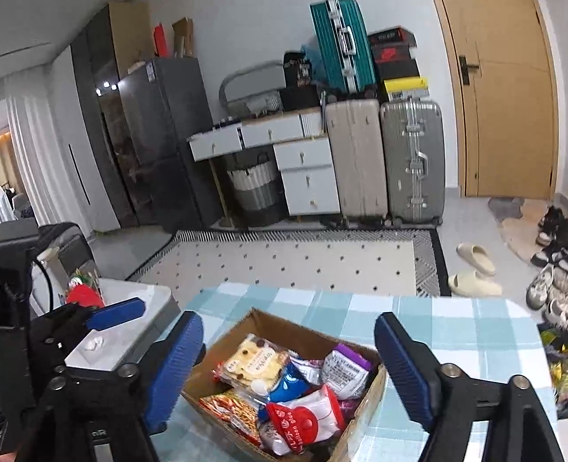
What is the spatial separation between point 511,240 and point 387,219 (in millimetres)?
955

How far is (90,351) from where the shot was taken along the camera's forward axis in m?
0.63

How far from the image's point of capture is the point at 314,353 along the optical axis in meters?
0.34

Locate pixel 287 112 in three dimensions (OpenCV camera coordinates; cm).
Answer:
(2.1, -84.2, 179.2)

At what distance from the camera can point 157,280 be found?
6.075 ft

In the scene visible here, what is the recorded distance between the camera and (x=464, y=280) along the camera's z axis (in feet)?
3.74

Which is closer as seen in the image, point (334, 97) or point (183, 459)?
point (183, 459)

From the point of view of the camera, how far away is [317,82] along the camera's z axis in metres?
1.82

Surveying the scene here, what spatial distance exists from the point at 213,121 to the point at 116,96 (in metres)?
1.11

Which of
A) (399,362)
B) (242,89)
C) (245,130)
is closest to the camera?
(399,362)

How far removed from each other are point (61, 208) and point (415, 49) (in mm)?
4186

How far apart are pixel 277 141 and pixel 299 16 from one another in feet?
4.28

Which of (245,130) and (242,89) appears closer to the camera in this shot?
(245,130)

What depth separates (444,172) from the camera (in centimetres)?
149.8

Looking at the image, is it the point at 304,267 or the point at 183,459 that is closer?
the point at 183,459

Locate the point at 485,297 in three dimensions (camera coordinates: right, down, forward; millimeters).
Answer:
(976, 305, 1012)

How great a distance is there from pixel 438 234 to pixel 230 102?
2.19 meters

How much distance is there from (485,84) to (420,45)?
0.61 meters

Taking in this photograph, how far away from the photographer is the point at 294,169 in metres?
1.92

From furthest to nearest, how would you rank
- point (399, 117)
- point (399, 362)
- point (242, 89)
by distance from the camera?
point (242, 89) → point (399, 117) → point (399, 362)

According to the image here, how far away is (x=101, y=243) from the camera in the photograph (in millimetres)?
2922

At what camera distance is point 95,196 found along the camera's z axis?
281.1 cm

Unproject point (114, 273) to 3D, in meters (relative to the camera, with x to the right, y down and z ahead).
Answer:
(-1.549, 0.359, 2.089)
